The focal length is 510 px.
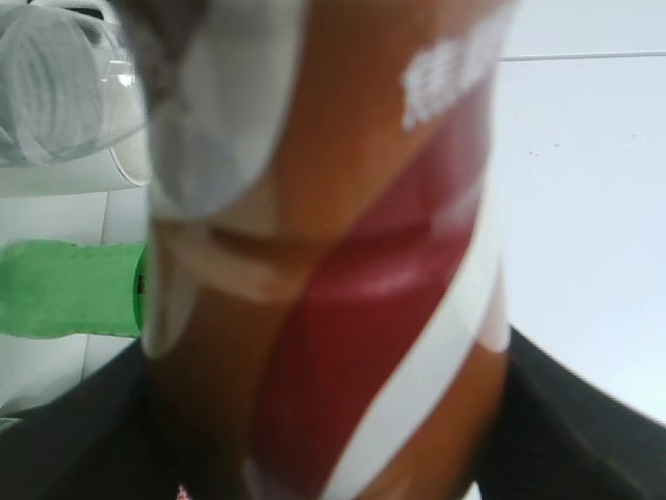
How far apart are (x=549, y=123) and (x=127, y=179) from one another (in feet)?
1.13

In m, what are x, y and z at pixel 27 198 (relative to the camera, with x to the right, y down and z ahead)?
(-0.201, -0.021, 0.336)

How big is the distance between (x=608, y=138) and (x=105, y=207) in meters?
0.43

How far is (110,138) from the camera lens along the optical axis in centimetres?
19.3

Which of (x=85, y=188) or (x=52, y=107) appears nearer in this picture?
(x=52, y=107)

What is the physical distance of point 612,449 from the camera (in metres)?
0.06

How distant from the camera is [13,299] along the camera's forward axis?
11.61 inches

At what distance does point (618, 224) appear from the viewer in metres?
0.44

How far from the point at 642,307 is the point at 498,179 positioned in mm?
158

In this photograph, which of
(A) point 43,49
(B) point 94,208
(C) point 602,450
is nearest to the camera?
(C) point 602,450

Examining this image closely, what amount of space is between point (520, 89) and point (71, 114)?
374 millimetres

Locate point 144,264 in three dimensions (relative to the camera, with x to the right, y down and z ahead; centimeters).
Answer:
(-10.9, 1.9, 29.1)

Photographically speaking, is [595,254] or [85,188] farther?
[595,254]

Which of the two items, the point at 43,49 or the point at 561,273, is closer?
the point at 43,49

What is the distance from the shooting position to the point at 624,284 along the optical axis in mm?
432

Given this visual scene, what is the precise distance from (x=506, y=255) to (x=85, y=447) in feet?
1.36

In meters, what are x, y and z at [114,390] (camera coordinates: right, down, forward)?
(-0.034, 0.024, 0.079)

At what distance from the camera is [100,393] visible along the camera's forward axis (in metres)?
0.08

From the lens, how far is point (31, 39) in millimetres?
171

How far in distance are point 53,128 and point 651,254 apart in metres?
0.45

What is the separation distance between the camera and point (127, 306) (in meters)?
0.29

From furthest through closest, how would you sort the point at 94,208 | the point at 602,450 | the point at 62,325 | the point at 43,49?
1. the point at 94,208
2. the point at 62,325
3. the point at 43,49
4. the point at 602,450

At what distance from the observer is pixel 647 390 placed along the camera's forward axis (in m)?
0.42
